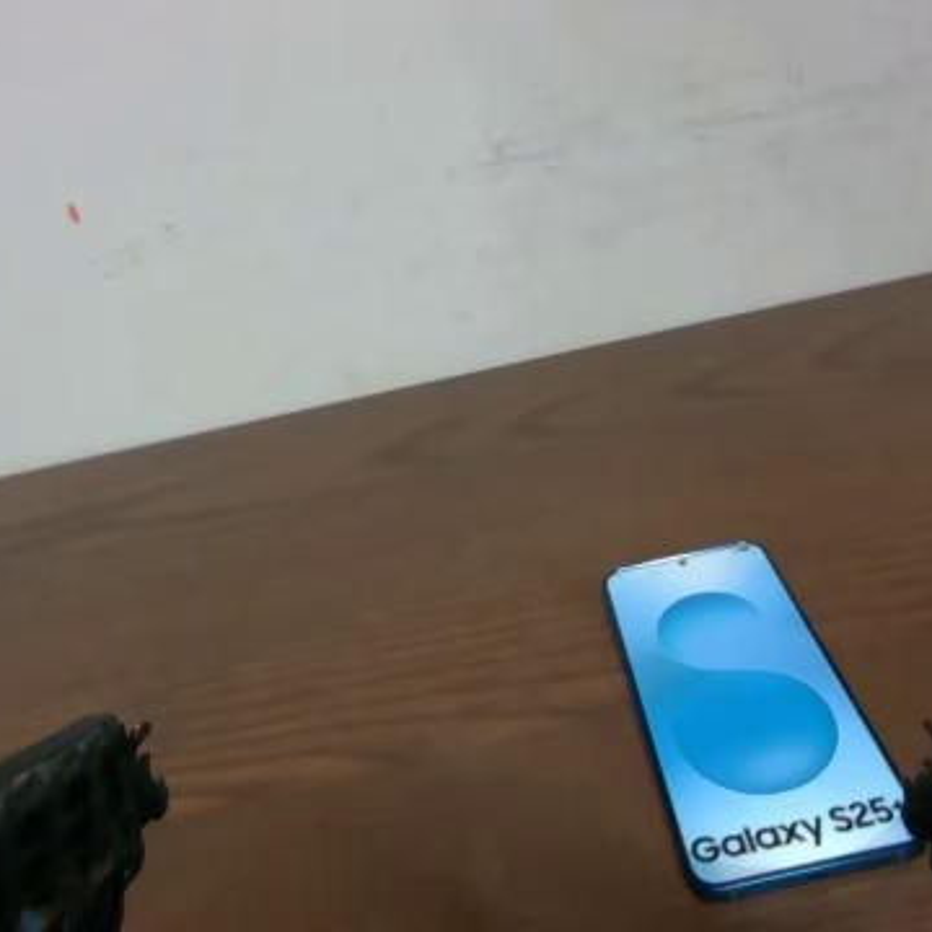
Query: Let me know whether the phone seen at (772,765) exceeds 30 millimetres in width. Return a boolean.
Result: true
